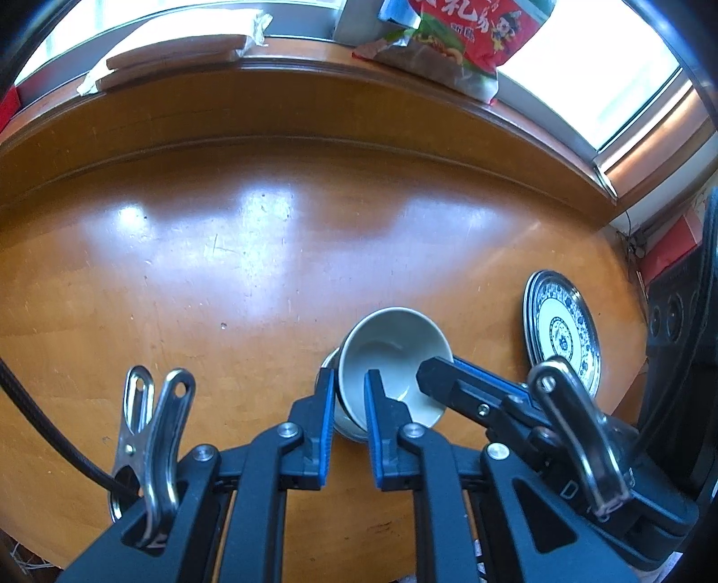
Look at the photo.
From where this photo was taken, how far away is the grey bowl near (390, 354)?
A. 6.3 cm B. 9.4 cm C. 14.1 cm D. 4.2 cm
C
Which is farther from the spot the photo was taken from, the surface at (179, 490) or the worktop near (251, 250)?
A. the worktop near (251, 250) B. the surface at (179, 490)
A
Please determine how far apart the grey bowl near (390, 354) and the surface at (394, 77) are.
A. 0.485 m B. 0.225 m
B
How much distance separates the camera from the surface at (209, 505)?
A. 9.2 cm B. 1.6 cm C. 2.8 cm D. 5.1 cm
D
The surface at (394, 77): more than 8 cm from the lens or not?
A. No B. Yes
B
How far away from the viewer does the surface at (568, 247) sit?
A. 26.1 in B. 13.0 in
B
